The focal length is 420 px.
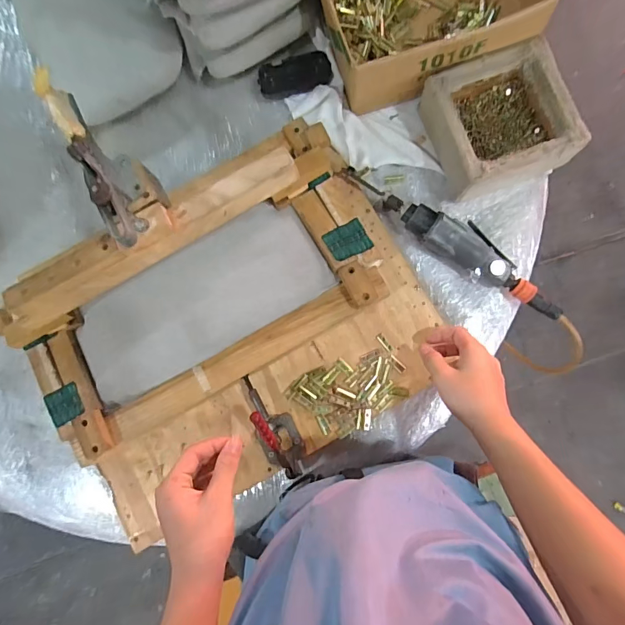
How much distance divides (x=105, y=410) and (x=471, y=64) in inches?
27.33

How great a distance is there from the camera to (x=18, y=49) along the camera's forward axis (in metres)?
0.705

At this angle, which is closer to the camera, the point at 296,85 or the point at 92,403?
the point at 92,403

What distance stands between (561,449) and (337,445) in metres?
1.032

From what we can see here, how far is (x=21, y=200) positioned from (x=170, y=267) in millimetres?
335

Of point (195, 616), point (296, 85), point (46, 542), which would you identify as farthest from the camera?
point (46, 542)

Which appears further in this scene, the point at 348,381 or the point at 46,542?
the point at 46,542

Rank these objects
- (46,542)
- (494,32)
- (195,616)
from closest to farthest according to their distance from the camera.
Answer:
(195,616) → (494,32) → (46,542)

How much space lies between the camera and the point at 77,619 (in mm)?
1411

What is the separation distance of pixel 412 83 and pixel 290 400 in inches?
18.83

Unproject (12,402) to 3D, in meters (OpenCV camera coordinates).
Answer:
(-0.468, 0.140, 0.649)

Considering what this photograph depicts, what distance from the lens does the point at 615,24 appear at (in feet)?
4.990

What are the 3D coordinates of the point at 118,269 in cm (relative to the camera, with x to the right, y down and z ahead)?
(-24.8, -5.4, 53.1)

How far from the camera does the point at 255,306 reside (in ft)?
1.854

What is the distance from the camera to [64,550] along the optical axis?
141.7 cm

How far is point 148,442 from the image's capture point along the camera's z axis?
605mm

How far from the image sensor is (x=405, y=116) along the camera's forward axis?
25.64 inches

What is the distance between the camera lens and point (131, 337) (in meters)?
0.565

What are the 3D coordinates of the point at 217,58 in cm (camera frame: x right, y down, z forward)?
(-14.1, -37.9, 62.0)

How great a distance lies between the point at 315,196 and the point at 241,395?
30.3 centimetres

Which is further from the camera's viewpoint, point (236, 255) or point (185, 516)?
point (236, 255)

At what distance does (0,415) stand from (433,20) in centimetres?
91.5

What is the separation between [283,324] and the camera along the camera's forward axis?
574 millimetres
